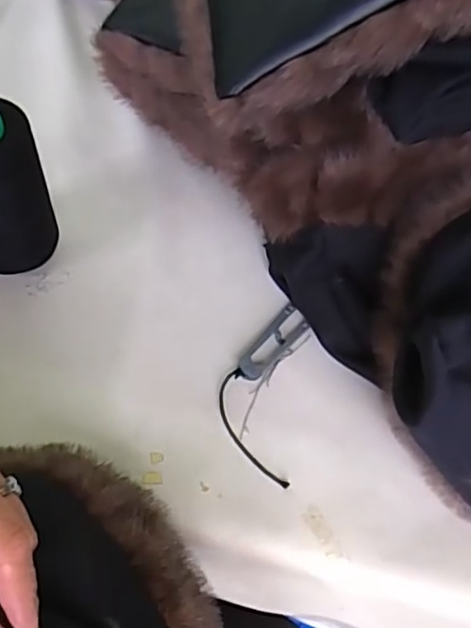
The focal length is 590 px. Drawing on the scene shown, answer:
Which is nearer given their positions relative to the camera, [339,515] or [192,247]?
[339,515]

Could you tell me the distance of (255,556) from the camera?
0.345 metres

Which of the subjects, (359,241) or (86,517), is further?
(359,241)

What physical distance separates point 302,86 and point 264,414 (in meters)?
0.196

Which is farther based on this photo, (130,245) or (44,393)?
(130,245)

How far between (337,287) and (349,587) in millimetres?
185

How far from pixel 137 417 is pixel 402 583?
0.188 metres

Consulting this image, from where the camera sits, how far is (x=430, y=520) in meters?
0.362

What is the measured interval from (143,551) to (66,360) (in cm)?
15.9

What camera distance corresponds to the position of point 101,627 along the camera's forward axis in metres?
0.248

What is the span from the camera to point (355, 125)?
1.208 feet

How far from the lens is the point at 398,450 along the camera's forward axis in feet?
1.244

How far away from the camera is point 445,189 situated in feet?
1.134

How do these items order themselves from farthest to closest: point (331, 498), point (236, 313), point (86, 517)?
point (236, 313)
point (331, 498)
point (86, 517)

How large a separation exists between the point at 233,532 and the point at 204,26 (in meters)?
0.286

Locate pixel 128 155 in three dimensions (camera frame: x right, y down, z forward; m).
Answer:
(-0.092, -0.131, 0.504)

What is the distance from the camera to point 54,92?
525 millimetres

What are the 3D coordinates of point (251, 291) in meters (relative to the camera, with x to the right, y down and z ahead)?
(0.010, -0.014, 0.434)

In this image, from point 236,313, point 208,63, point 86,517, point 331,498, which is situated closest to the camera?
point 86,517

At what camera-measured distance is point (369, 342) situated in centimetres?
37.1

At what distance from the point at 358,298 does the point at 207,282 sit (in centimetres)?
11.3

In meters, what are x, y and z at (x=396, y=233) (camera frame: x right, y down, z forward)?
(0.090, -0.044, 0.353)

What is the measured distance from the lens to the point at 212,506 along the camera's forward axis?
0.348 m
